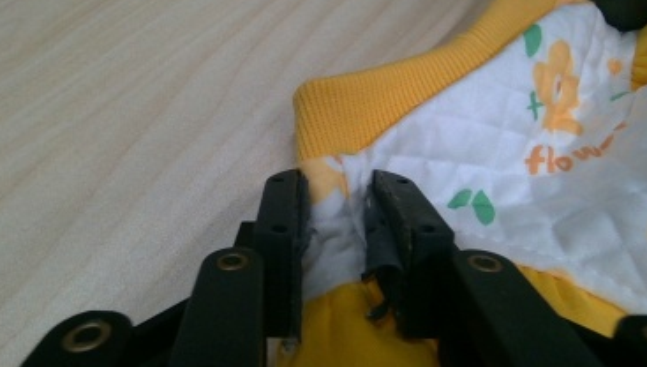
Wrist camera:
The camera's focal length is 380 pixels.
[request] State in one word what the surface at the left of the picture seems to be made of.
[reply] Wood
[request] The point at x=212, y=288 vs the point at x=25, y=150: is the first one farther from the camera?
[reply] nope
[request] What depth does the camera see the quilted white garment @ x=496, y=140 at?
[reply] 10.4 centimetres
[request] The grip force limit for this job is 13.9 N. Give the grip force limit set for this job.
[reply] 13.9 N
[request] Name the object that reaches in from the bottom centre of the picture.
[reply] It is a black robot gripper with two jaws.
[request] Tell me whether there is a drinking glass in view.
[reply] No, there is no drinking glass in view.
[request] How distant is the point at x=62, y=140 from the point at x=381, y=226?
[reply] 10.1 centimetres
[request] Report the point-to-point distance between the quilted white garment @ x=496, y=140 and the point at x=254, y=16.
[reply] 9.5 centimetres
